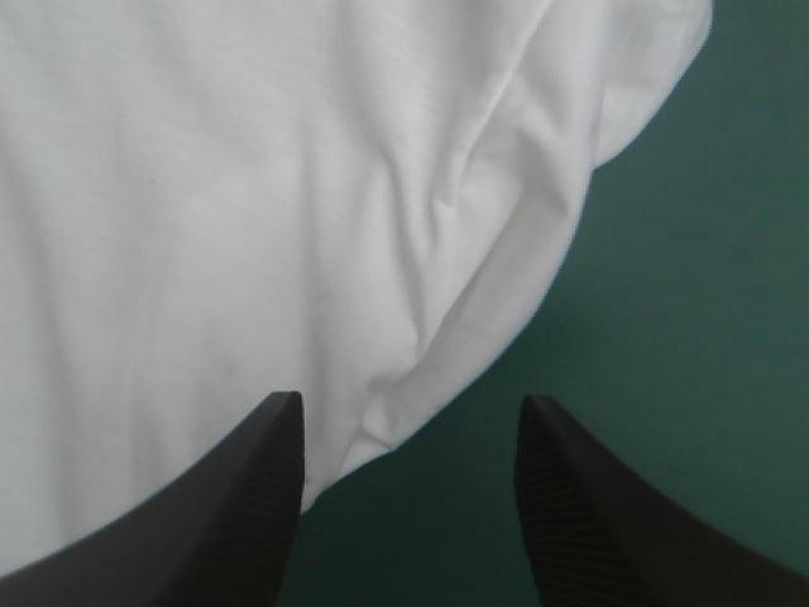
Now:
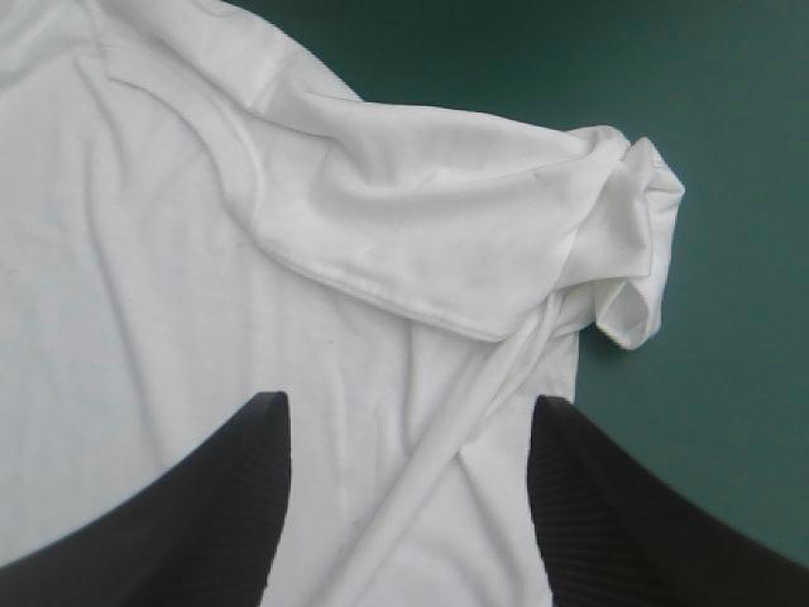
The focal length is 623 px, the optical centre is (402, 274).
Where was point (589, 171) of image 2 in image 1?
out of view
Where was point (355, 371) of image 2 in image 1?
[191, 32]
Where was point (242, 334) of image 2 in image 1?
out of view
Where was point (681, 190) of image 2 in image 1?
out of view
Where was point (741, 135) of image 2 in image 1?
out of view
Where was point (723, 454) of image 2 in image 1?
out of view
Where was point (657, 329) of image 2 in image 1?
out of view
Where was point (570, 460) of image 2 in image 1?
on the gripper
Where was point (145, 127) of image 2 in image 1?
out of view
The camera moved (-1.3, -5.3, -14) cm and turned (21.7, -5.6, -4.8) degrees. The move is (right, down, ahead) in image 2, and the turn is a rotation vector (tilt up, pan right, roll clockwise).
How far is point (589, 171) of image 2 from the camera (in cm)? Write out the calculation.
Match in image 1: out of view, so can't triangulate
Depth ~ 33.3 cm
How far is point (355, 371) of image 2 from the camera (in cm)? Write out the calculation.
Match in image 1: (191, 32)
Lens distortion: small
Without the rotation = (191, 32) rotated by (-21.7, 5.6, 4.8) degrees = (279, 269)
Shift in y = 269 - 371 = -102 px
Pixels from centre = 269 - 274 = -5 px
Depth = (focal length * move down - pixels from centre * move ahead) / shift = (623 * (-5.3) - (-5) * (-14)) / (-102) = (-3301.9 - 70) / (-102) = -3371.9 / (-102) = 33.1 cm
